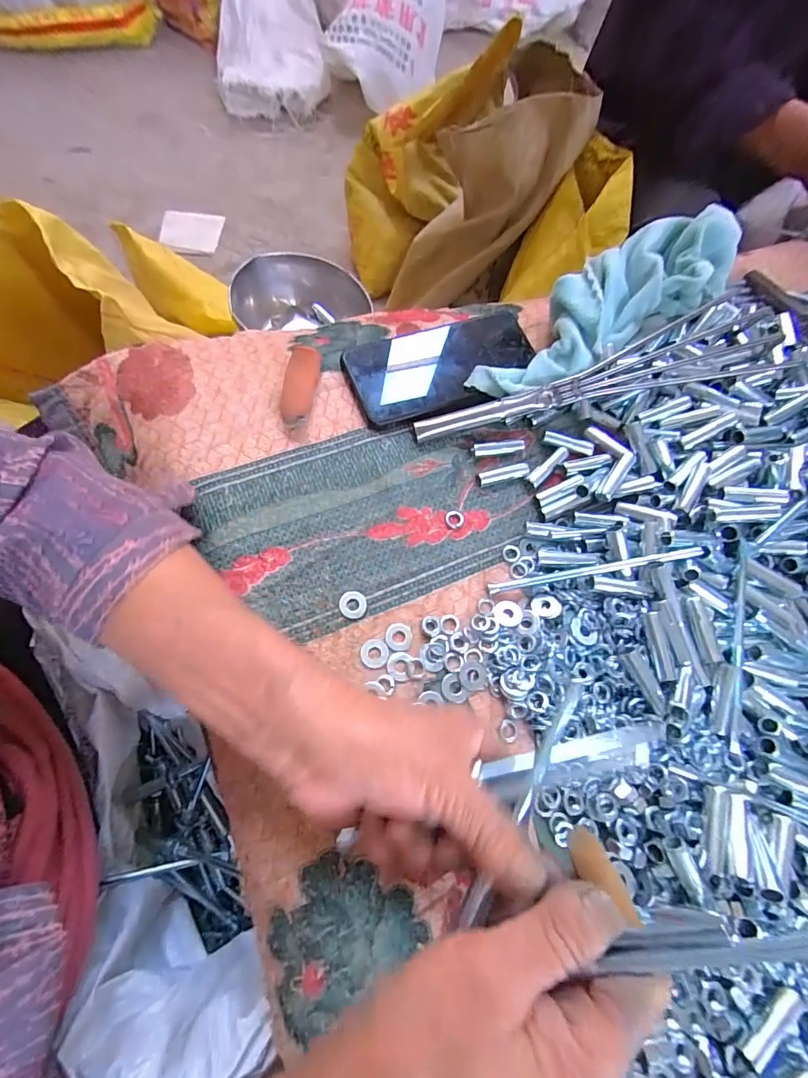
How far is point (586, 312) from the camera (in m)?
0.354
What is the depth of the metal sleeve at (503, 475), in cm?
35.7
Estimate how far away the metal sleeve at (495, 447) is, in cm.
36.5
